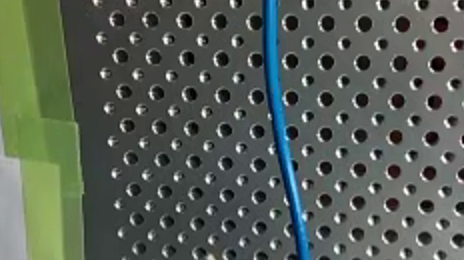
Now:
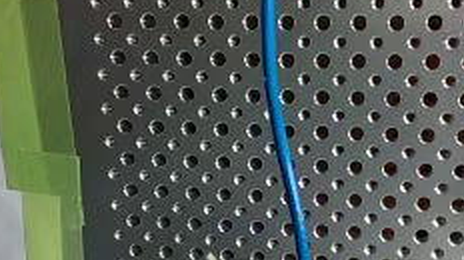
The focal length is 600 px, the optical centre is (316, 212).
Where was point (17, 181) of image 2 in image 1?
[15, 148]
